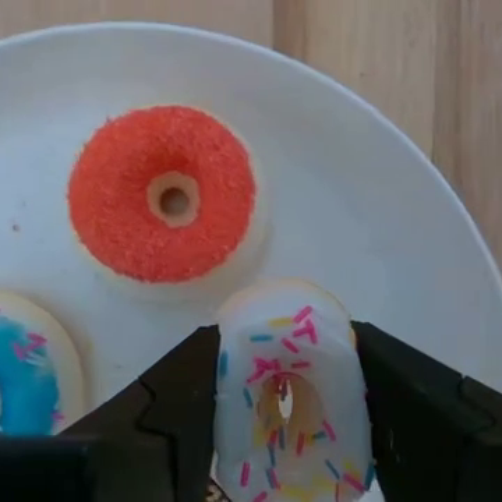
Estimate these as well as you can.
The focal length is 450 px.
Operator: Which horizontal direction in the image must a gripper holding the tiny whitish sprinkled donut at (294, 458) go to deliver it to the tiny red donut at (165, 145), right or left?
Robot: Left.
Operator: If y increases upward from the bottom of the image, is the y of the tiny red donut at (165, 145) minus the y of the tiny whitish sprinkled donut at (294, 458) positive or negative?
Robot: Positive.
Operator: Seen from the reverse side of a transparent slide of this photo, which side of the tiny whitish sprinkled donut at (294, 458) is the tiny red donut at (165, 145) on: left or right?
Robot: Right.
